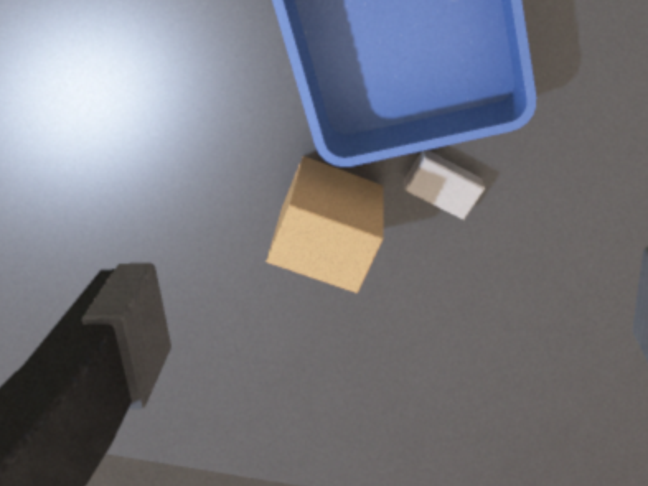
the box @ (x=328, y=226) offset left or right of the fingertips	1.6 in left
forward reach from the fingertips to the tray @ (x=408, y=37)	13.0 in
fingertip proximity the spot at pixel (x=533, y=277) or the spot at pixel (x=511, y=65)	the spot at pixel (x=511, y=65)
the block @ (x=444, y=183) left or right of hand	right
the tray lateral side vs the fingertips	right
